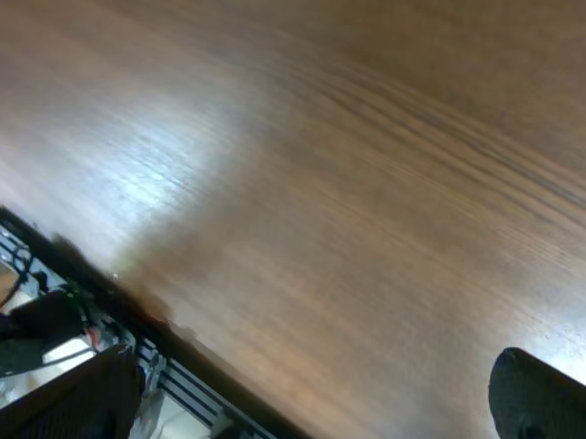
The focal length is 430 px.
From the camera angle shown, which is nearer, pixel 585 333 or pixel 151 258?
pixel 585 333

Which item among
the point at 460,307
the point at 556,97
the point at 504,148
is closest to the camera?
the point at 556,97

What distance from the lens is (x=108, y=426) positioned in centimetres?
8.5

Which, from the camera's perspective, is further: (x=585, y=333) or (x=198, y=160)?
(x=198, y=160)

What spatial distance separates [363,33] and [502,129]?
4.70 inches

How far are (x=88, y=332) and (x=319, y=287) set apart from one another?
0.324 meters

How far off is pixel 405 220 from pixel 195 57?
23.2 centimetres

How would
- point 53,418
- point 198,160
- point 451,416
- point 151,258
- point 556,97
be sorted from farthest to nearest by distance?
point 151,258 > point 198,160 > point 451,416 > point 556,97 > point 53,418

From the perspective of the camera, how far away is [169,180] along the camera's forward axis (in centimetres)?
43.6

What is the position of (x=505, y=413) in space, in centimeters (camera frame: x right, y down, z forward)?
(4.5, 4.1, 8.7)

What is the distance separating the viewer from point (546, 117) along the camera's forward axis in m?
0.262

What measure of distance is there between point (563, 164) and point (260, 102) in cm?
23.3

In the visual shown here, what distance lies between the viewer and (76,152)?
1.623 ft

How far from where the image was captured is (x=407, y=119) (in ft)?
1.002

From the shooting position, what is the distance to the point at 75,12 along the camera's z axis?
0.434 m

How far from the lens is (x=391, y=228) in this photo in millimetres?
334

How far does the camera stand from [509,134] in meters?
0.275

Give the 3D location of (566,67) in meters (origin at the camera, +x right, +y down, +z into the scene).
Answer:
(0.169, -0.094, 0.250)

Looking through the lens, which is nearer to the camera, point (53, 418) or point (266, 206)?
point (53, 418)

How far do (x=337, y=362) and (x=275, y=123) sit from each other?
0.737 ft

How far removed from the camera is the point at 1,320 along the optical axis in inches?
17.38

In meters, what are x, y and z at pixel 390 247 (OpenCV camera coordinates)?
(0.079, 0.022, 0.339)

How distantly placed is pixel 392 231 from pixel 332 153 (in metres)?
0.078
